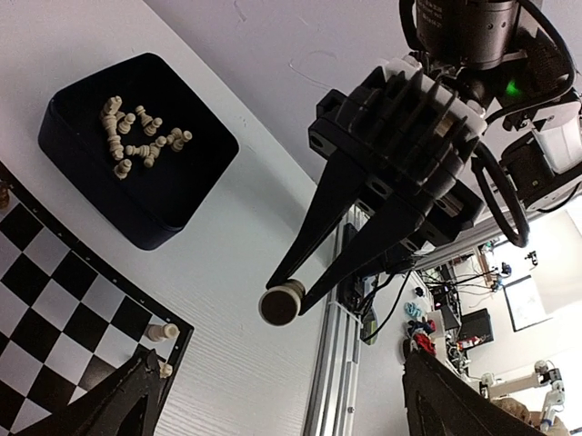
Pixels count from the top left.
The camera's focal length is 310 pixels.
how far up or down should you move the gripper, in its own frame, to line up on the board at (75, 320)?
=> down by 79 millimetres
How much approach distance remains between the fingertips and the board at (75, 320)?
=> 83 millimetres
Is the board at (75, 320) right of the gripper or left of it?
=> left
